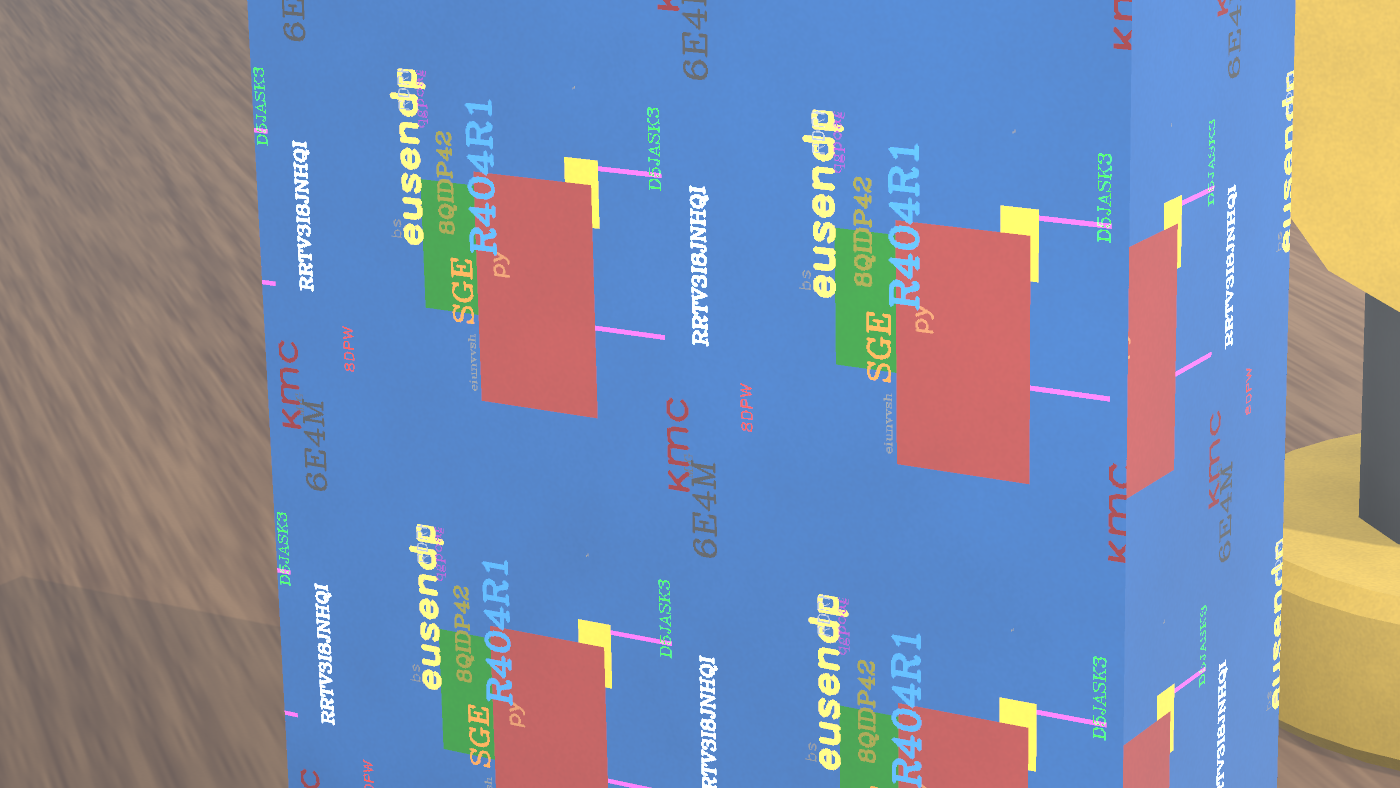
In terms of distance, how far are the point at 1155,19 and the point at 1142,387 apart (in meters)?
0.06

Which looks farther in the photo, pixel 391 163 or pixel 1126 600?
pixel 391 163

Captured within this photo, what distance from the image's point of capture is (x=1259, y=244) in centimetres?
58.4

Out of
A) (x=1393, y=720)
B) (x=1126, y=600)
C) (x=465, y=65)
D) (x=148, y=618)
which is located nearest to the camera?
(x=1126, y=600)

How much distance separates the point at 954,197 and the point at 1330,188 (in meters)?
0.17

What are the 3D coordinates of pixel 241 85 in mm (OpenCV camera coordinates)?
(-173, -116, 1412)

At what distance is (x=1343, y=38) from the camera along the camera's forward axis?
2.270ft

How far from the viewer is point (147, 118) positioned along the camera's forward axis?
135.5 cm

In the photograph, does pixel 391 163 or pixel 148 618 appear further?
pixel 148 618

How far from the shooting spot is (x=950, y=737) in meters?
0.58

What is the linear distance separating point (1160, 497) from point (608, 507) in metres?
0.09

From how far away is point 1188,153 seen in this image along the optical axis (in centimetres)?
55.7

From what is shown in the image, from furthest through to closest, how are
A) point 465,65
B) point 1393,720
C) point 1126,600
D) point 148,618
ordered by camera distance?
point 148,618, point 1393,720, point 465,65, point 1126,600

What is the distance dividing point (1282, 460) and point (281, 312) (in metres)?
0.17

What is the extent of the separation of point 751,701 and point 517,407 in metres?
0.06

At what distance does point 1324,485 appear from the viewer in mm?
778

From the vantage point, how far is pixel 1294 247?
112.9 cm

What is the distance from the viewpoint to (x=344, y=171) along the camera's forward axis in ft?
2.02

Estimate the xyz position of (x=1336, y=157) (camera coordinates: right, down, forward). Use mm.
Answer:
(119, -44, 698)

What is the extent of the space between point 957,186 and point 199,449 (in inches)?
16.71

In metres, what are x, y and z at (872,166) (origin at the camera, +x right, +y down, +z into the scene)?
(0.026, -0.034, 0.562)

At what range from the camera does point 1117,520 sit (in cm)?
55.5

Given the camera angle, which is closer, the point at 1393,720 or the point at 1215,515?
the point at 1215,515
